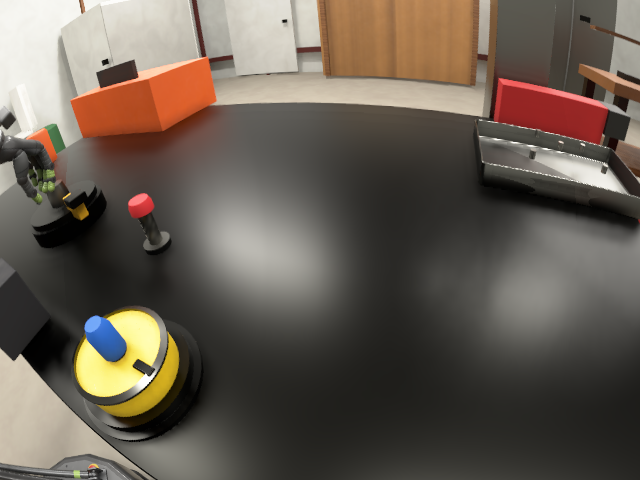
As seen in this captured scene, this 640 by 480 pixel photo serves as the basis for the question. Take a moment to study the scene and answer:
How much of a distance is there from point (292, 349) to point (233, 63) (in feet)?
24.000

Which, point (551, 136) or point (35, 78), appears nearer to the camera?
point (551, 136)

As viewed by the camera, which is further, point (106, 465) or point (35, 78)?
point (35, 78)

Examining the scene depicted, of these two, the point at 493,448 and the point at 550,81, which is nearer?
the point at 493,448

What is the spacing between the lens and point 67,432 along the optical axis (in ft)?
3.019

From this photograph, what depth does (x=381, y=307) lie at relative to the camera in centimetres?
33.4

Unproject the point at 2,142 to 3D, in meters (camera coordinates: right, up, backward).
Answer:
(-0.508, 0.156, -0.330)

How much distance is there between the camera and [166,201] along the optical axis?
55.2 centimetres

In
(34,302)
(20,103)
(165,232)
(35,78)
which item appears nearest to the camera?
(34,302)

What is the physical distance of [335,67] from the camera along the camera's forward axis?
498.9 cm

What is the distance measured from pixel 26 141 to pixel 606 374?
2.862ft

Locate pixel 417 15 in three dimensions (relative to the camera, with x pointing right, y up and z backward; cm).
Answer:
(146.9, 338.2, -396.9)

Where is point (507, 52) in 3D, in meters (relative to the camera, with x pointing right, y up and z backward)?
(0.494, 0.494, -0.663)

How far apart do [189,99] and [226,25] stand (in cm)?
633.7

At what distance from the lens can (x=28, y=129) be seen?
299.1 cm

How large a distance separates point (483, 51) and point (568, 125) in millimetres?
5228

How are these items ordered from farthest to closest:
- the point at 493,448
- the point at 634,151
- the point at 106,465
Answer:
the point at 634,151
the point at 106,465
the point at 493,448

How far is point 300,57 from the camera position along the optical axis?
5677mm

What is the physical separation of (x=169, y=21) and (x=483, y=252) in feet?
18.517

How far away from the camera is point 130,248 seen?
0.452m

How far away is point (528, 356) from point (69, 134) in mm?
6103

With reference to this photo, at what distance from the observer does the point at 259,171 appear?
602mm

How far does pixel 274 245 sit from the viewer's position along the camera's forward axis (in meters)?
0.428
